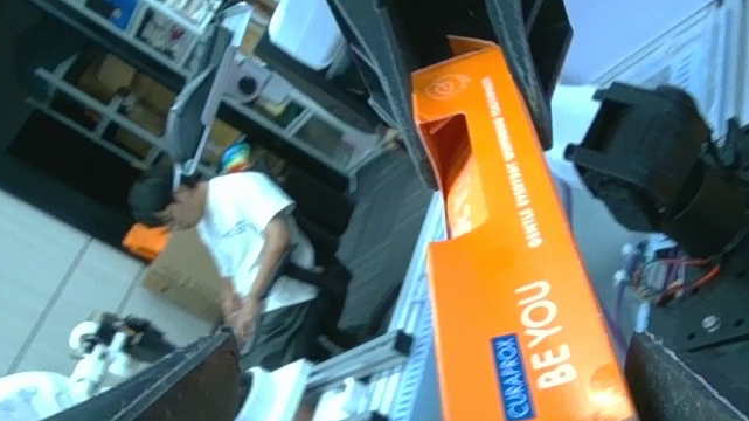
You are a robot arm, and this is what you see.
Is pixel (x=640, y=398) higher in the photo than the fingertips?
No
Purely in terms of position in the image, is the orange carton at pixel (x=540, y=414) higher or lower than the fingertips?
Lower
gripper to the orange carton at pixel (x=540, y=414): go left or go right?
Right
